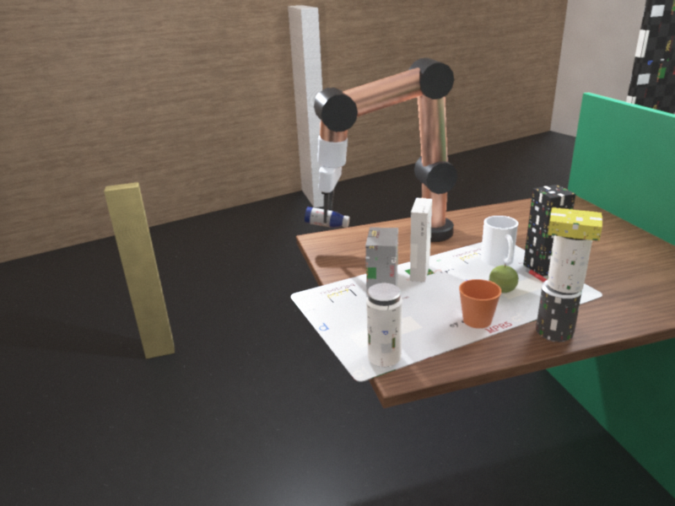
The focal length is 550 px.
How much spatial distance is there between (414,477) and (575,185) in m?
1.062

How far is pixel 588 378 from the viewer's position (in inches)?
73.81

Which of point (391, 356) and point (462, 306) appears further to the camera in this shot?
point (462, 306)

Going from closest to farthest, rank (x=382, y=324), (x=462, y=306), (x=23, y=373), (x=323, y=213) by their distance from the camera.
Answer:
(x=382, y=324) < (x=462, y=306) < (x=323, y=213) < (x=23, y=373)

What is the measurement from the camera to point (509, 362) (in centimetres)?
104.7

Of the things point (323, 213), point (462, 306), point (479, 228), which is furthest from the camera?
point (479, 228)

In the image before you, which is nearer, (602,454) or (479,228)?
(479,228)

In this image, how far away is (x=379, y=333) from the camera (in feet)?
3.299

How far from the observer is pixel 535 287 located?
1.282 meters

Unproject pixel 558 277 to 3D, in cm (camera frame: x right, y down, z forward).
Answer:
(42.0, 4.7, 104.1)

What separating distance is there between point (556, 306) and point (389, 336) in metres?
0.336

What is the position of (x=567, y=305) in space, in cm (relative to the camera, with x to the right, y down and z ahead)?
(44.2, 10.1, 105.2)

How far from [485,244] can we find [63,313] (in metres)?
2.121

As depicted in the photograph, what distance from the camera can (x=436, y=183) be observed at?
144.6 cm

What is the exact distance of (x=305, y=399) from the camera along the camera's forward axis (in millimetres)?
2022

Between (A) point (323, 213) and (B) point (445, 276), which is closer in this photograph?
(B) point (445, 276)

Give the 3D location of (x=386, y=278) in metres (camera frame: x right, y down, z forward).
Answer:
(0.107, 0.056, 1.188)

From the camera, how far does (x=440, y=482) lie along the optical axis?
166.8cm

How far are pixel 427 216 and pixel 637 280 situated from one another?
530 mm

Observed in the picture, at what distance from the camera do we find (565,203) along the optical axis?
124.6 cm

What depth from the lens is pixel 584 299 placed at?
1225 millimetres

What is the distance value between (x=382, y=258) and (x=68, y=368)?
1.674 meters

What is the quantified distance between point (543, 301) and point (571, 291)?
59 mm
